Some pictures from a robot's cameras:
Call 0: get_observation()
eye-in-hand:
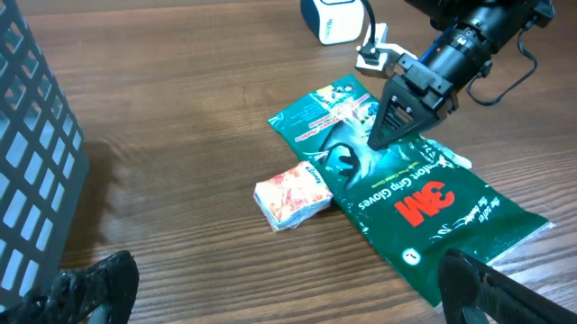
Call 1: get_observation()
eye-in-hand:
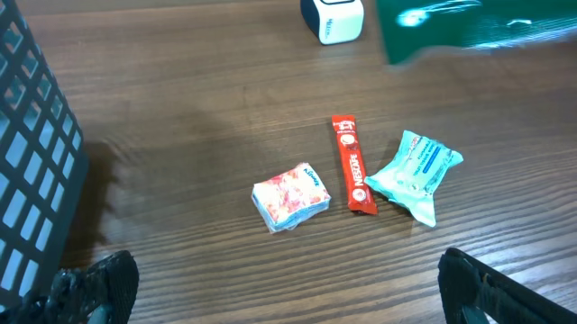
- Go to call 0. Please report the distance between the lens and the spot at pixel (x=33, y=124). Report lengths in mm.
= 230
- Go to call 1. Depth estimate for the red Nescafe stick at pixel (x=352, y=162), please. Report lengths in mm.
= 353
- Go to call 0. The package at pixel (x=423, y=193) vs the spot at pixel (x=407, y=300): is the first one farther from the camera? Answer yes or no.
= yes
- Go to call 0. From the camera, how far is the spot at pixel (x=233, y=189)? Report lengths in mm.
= 339
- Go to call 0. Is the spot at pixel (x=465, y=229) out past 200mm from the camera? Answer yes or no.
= yes
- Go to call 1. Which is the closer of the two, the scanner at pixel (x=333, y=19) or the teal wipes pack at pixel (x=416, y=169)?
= teal wipes pack
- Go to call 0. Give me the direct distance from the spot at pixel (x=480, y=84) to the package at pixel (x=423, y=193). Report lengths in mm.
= 298
